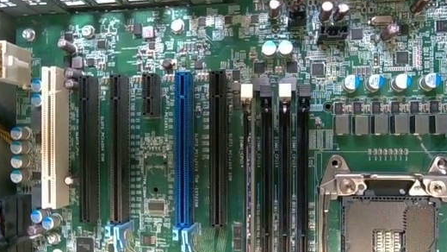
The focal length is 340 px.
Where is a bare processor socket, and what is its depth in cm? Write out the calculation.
Pixel: (389, 244)
Edges: (342, 249), (435, 249)
Span in pixels = 435 - 342 = 93 px
True span ~ 5.0 cm
Distance = focal length * true span / span in pixels = 340 * 5.0 / 93 = 18.3 cm
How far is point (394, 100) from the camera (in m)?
0.189
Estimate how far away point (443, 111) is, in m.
0.186
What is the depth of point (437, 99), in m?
0.186
